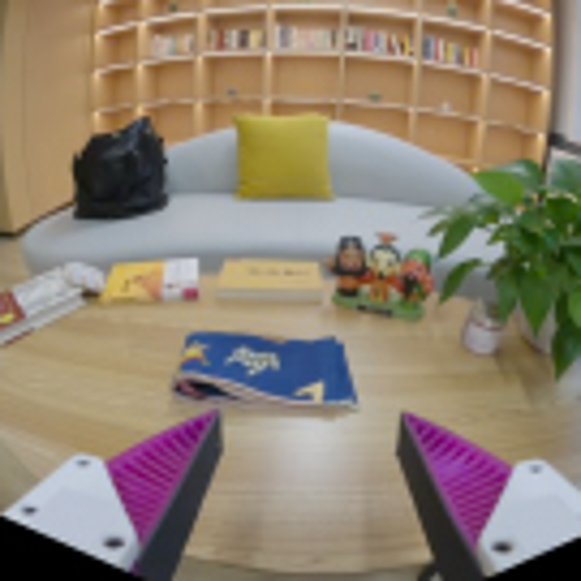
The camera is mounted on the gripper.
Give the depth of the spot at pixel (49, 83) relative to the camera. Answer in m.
about 2.063 meters
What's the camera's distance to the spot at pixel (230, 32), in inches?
about 99.3 inches
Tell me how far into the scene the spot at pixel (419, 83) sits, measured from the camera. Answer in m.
about 2.589 meters
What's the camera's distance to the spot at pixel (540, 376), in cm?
about 51.8 centimeters
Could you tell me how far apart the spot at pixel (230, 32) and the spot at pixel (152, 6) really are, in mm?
about 755 millimeters
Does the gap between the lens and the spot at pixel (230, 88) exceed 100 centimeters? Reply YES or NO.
YES
